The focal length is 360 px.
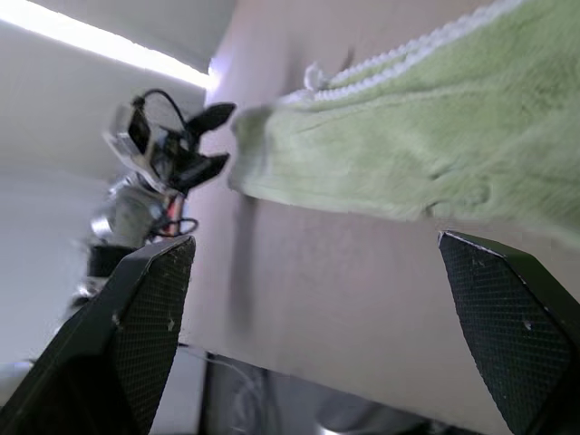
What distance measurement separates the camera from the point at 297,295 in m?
0.295

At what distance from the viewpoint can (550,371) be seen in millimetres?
60

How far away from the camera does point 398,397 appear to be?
0.596 feet

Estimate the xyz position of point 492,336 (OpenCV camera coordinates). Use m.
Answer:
(0.044, 0.025, 0.076)

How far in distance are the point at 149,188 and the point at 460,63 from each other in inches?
13.69

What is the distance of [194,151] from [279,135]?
0.117 metres

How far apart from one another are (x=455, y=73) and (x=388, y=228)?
87 millimetres

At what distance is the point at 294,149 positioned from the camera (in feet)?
1.083

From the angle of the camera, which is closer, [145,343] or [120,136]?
[145,343]

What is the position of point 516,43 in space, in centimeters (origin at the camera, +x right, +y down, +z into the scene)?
(9.6, -7.2, 14.7)

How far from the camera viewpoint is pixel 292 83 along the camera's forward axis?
0.380 metres

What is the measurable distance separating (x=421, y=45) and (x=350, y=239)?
0.123m

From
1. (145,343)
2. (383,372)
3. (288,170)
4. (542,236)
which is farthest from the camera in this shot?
(288,170)

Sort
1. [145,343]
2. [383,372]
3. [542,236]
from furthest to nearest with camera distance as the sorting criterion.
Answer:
[383,372] > [542,236] > [145,343]

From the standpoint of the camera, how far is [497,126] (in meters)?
0.152

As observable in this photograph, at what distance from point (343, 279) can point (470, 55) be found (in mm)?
148

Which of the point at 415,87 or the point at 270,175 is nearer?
the point at 415,87

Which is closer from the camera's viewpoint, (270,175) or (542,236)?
(542,236)

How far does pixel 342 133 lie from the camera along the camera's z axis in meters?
0.261

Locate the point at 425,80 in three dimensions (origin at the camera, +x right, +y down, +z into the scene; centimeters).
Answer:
(7.5, -7.4, 19.0)

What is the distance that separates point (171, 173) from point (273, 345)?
21.6 centimetres

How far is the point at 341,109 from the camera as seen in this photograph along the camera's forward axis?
0.871 feet

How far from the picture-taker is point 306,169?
30.7 centimetres
